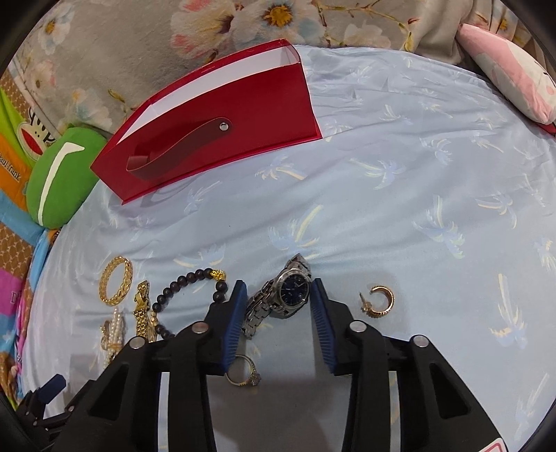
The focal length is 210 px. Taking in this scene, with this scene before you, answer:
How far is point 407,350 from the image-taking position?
0.06m

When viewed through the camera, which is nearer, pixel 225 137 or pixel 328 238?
pixel 328 238

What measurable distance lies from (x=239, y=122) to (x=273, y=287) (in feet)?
0.57

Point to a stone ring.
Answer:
(245, 374)

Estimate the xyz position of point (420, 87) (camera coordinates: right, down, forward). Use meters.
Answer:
(0.256, -0.264, 0.259)

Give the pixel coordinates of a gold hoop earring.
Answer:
(379,301)

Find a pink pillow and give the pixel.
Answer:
[507, 70]

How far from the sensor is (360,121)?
22.6 cm

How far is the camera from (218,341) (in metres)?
0.07

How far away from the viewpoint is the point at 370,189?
16.0cm

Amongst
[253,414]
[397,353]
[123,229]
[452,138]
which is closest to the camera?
[397,353]

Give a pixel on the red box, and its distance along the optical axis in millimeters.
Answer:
(215, 129), 204 millimeters

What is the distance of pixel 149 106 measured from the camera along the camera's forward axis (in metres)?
0.35

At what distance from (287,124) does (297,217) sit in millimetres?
114

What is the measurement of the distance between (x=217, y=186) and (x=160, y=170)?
78mm

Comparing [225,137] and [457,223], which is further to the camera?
[225,137]

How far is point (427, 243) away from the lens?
11.9 cm

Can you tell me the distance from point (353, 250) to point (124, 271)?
225 millimetres

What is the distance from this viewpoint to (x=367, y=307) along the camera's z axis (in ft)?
0.36

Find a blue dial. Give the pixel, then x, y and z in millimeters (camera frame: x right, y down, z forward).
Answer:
(288,292), at (5, 33, 117)

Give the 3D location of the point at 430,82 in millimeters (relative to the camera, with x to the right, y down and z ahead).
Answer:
(302, -302, 268)

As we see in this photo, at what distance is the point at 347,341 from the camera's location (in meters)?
0.07
